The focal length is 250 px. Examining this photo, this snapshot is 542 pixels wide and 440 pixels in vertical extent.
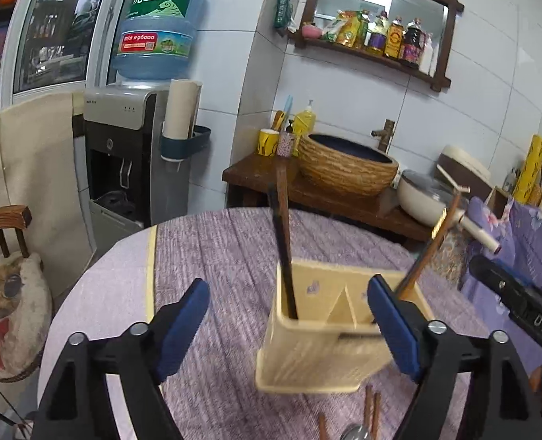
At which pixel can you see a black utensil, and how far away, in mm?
(283,257), 193 mm

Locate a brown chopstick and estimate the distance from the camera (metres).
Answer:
(426,261), 0.203 metres

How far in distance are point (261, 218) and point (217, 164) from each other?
39.3 centimetres

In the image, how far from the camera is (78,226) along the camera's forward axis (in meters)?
0.724

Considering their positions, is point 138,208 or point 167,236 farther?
point 138,208

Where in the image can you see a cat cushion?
[1, 305]

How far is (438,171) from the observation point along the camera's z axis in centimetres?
86.6

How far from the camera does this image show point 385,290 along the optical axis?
0.096 metres

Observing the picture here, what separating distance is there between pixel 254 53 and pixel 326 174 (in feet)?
1.555

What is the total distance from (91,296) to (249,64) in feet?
2.490

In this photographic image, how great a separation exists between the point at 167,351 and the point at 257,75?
2.952ft

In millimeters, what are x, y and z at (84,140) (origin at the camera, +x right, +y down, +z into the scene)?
(-646, -263, 624)

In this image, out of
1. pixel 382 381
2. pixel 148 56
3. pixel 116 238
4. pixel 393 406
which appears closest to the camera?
pixel 393 406

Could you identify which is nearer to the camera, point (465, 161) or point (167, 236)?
point (167, 236)

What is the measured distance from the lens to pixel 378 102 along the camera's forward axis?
3.041 ft

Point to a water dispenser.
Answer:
[136, 154]

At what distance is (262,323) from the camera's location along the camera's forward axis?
0.318 m

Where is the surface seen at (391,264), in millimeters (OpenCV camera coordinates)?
(270, 102, 493)

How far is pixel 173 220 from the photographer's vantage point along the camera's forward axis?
0.475 metres

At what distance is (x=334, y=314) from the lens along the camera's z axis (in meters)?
0.229

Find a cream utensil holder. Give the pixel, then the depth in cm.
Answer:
(327, 348), 17.1 cm

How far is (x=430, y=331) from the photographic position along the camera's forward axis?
6.6 cm
